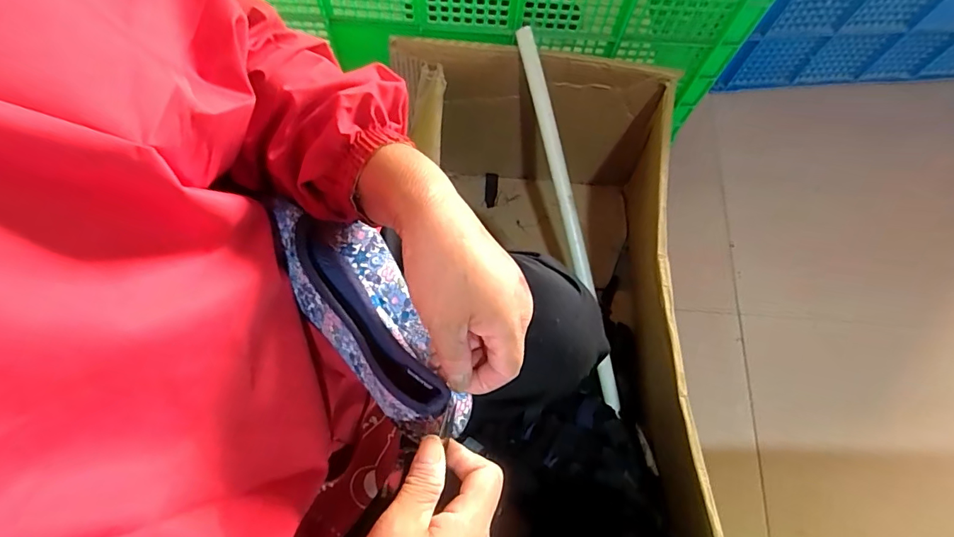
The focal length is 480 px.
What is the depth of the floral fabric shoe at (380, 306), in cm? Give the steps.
Edge pixels: (282, 199), (415, 441)
True size across the line of sight ≈ 20.9 cm
Size in pixels = √((415 - 282)² + (441 - 199)²) = 276 px
Distance = focal length · true size / size in pixels = 480 · 20.9 / 276 = 36.3 cm
